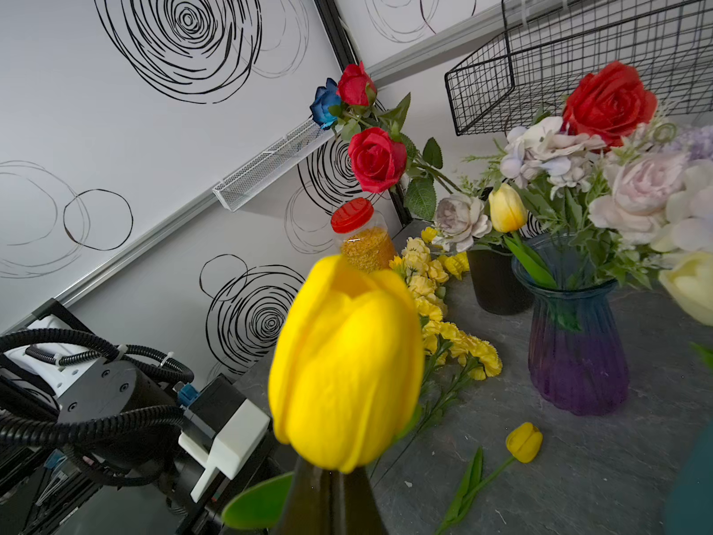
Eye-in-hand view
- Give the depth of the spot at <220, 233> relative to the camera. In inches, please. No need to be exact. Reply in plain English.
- The scene depth at the spot at <220, 233> is 28 inches.
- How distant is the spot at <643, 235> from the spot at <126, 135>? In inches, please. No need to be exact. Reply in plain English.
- The actual distance between the spot at <126, 135> and the spot at <643, 235> is close to 31 inches.
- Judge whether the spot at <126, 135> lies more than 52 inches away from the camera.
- no
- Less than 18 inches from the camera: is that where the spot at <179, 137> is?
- no
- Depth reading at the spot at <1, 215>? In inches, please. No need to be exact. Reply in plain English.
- In this image, the depth of the spot at <1, 215> is roughly 19 inches.
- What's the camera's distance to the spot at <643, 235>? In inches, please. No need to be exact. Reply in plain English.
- The spot at <643, 235> lies at roughly 10 inches from the camera.
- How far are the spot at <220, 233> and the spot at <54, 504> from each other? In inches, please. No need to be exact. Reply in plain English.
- From the spot at <220, 233> to the spot at <54, 504> it is 30 inches.
